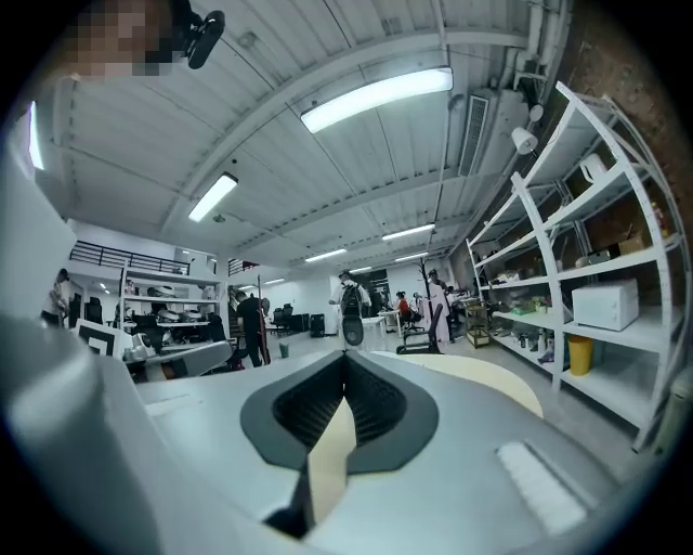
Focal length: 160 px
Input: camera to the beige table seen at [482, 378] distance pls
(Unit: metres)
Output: 0.476 metres
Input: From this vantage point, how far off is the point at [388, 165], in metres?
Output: 2.084 metres
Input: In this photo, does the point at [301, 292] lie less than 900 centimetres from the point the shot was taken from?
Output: yes
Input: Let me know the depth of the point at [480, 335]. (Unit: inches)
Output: 97.5 inches
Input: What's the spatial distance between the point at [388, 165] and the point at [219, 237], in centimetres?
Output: 383.0 centimetres
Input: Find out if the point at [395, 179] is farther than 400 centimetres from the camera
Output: no
